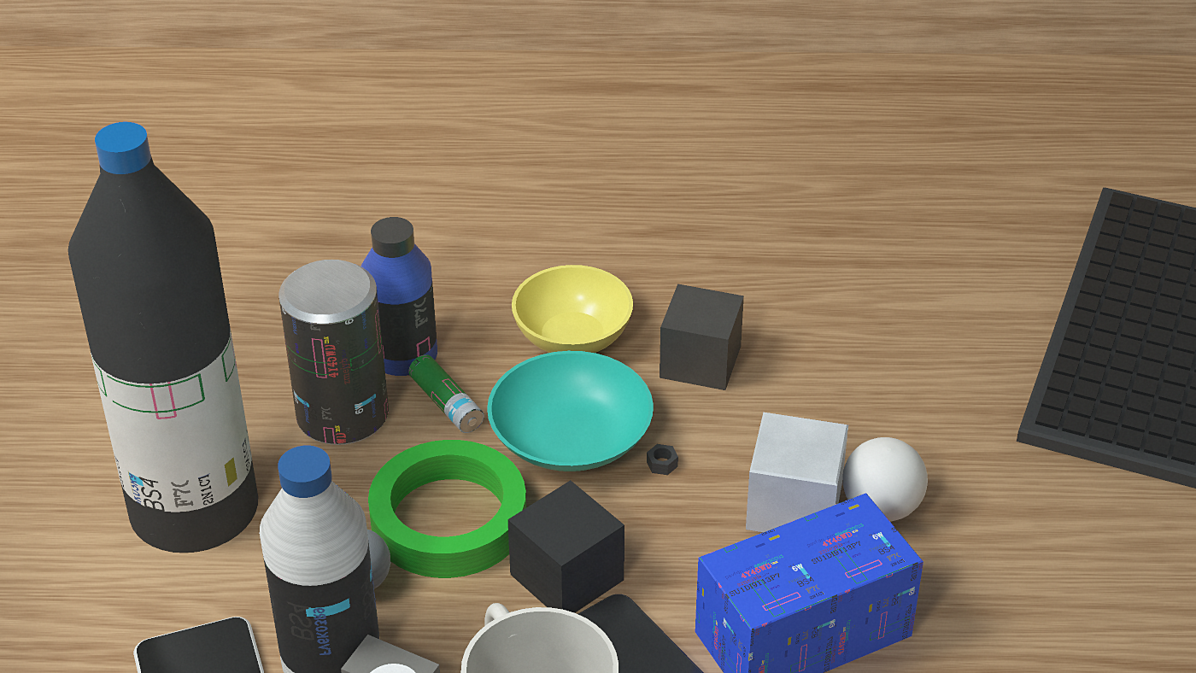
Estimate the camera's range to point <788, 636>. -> 1.23 m
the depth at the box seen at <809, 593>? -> 1.23 m
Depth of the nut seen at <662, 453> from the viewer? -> 1.41 m
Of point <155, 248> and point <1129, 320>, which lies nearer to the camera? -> point <155, 248>
